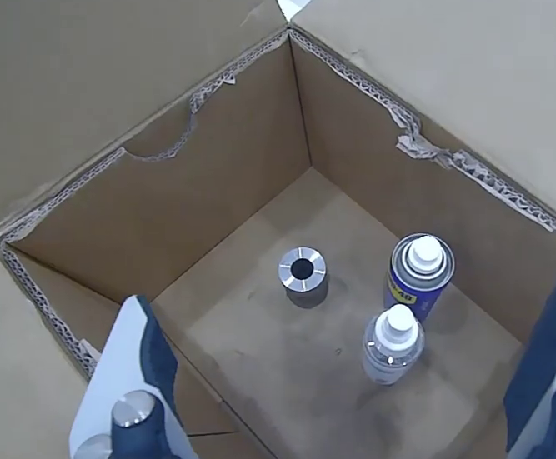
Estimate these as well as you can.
Prompt: Range to the blue spray can at (419,277)? Measure in centimeters.
Response: 25.0

Prompt: How far away does pixel (205,143) sit from the point where this was shot? Measure in centimeters.
Response: 31.1

Prompt: Distance between the blue spray can at (419,277) and pixel (383,22) please
Measure in centimeters.
Response: 17.5

